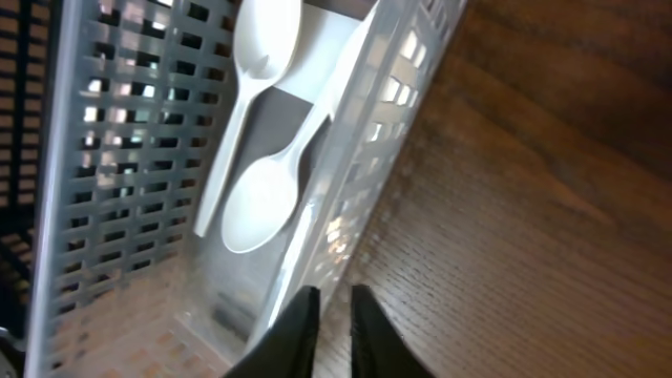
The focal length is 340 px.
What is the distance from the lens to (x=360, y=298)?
8.5 centimetres

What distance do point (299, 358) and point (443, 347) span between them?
0.422 feet

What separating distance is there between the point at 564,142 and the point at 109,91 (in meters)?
0.192

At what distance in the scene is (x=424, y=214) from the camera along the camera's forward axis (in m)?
0.165

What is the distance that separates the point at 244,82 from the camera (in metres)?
0.184

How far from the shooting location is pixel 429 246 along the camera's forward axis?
16.6 cm

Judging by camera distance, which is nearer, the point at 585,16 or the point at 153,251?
the point at 585,16

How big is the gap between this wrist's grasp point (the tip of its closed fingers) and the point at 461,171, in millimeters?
94

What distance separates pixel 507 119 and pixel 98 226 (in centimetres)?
19.9

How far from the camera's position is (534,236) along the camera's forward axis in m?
0.146

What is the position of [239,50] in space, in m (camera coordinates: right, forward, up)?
(-0.049, 0.179, 0.072)

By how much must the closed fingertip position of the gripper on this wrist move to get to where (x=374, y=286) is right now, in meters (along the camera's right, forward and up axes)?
(0.022, 0.088, -0.018)

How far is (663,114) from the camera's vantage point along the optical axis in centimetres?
12.2

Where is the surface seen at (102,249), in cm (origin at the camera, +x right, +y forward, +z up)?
(-12.1, 17.7, -3.2)

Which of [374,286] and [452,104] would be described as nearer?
[452,104]

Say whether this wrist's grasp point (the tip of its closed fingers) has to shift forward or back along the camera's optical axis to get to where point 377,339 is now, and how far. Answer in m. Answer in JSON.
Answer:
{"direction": "back", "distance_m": 0.029}

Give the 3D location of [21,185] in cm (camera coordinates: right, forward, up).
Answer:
(-21.4, 23.1, 0.2)

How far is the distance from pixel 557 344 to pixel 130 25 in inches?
8.95

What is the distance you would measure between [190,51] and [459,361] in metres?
0.203

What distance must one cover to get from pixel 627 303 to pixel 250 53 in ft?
0.668

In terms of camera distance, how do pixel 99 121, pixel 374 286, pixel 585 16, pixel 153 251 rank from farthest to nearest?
pixel 153 251
pixel 374 286
pixel 99 121
pixel 585 16

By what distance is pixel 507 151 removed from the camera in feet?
0.477

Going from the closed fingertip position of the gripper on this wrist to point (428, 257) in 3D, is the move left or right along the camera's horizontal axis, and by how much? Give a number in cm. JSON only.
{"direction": "right", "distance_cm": 4.7}

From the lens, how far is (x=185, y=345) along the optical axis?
246 millimetres

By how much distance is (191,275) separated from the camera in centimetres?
24.2

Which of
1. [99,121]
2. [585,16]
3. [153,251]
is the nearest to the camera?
[585,16]

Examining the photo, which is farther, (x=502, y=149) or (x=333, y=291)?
(x=333, y=291)
